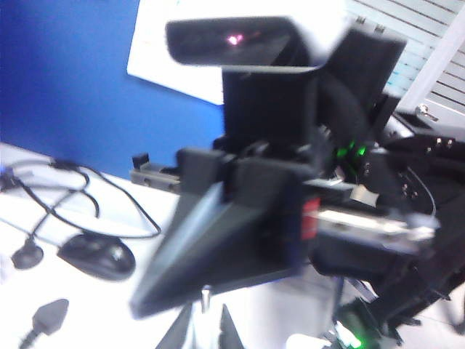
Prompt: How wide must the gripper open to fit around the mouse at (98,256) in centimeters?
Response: 5.9 centimeters.

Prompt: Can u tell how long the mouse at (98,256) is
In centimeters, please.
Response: 10.3 centimeters.

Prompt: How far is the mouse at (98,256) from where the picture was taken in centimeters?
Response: 45.4 centimeters.

